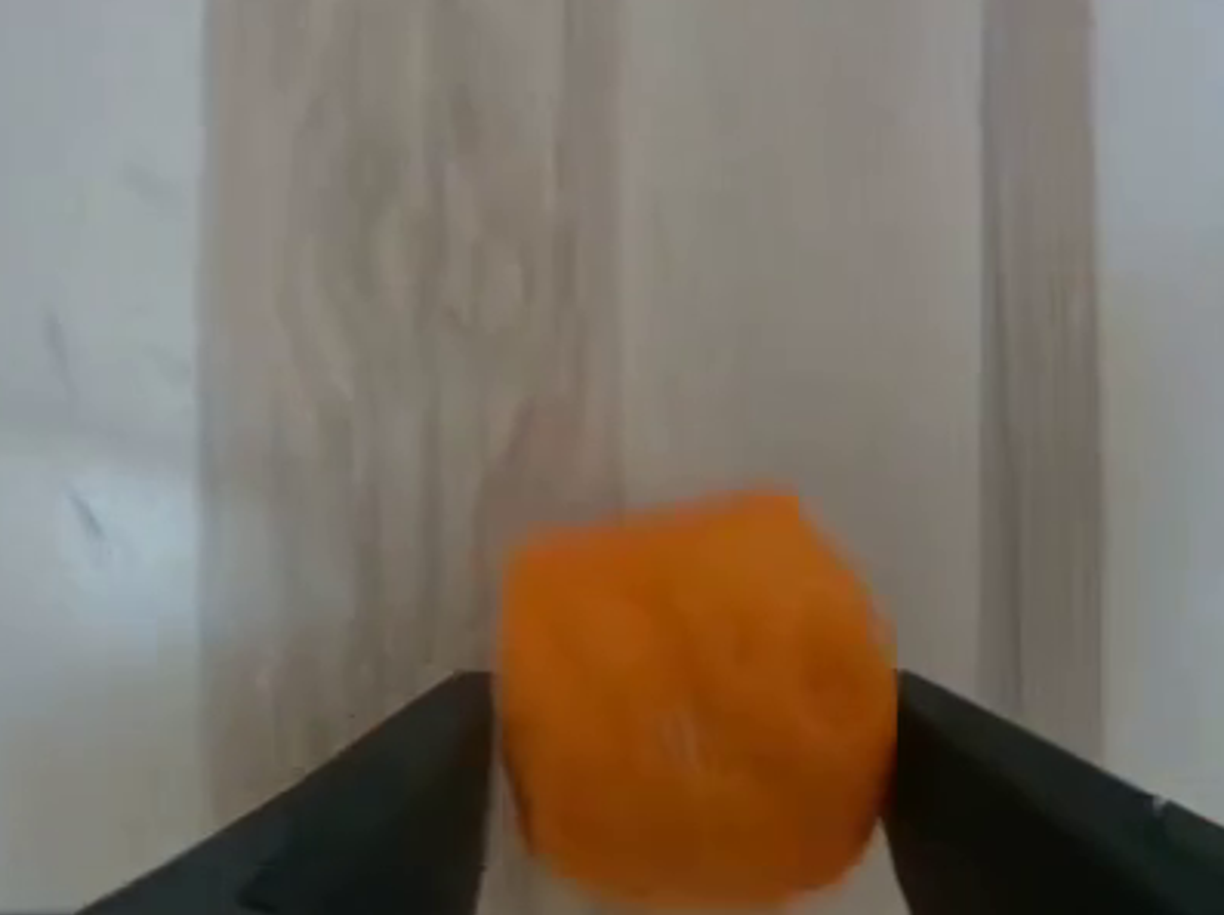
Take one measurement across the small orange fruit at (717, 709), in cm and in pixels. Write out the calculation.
Physical span ~ 3.7 cm
Endpoints: (504, 750), (895, 675)
Span in the image = sqrt((895 - 504)**2 + (750 - 675)**2) = 398 px
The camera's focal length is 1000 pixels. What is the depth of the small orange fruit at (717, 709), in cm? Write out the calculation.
Distance from the camera = focal length * physical span / span in the image = 1000 * 3.7 / 398 = 9.3 cm
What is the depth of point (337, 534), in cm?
11.3
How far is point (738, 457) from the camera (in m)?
0.118
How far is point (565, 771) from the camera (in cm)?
9.2
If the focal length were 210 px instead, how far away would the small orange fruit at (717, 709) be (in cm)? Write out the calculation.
Distance from the camera = focal length * physical span / span in the image = 210 * 3.7 / 398 = 2.0 cm
